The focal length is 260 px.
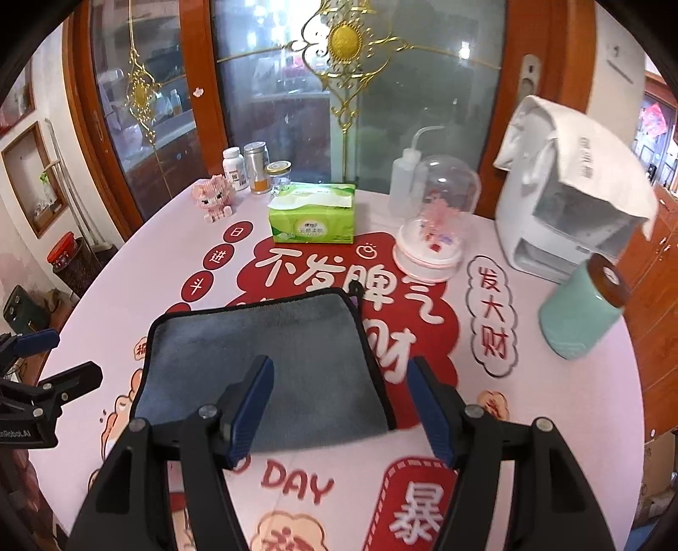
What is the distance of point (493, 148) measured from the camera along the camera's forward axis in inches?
15.31

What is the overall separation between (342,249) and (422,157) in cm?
26.9

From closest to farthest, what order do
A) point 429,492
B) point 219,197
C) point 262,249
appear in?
point 429,492 → point 262,249 → point 219,197

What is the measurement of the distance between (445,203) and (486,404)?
0.840ft

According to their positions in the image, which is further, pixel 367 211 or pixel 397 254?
pixel 367 211

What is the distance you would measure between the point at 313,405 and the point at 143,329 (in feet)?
0.95

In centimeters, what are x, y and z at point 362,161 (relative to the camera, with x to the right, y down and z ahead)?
(5.1, -29.7, 53.8)

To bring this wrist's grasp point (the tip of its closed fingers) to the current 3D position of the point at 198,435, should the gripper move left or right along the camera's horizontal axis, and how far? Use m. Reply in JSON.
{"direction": "left", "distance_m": 0.046}

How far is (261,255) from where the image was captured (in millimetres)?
405

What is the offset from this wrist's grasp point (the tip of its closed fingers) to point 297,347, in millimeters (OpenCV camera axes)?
(-49, 27, 159)

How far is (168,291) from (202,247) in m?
0.11

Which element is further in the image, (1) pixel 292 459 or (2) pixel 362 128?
(2) pixel 362 128

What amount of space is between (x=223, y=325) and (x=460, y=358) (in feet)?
1.00

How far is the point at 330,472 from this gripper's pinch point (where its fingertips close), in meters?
0.17

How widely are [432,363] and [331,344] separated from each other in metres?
0.12

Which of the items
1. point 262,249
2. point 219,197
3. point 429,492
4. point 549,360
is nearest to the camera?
point 429,492

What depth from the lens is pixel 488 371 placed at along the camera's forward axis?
0.909ft

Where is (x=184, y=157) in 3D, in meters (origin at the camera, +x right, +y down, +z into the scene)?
(-0.901, -0.778, 1.163)

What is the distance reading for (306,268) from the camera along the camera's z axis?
38.7 cm

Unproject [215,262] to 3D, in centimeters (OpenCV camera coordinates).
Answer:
(-20.8, -4.9, 39.7)

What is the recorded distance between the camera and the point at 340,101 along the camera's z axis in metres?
0.42

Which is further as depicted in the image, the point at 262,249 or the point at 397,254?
the point at 262,249

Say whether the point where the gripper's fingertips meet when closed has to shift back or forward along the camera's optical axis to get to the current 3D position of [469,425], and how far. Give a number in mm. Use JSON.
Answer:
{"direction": "back", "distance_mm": 59}

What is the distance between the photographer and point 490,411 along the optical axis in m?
0.24

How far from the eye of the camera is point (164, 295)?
0.35 meters

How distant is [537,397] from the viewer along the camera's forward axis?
0.25 metres

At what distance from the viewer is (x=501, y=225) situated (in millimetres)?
412
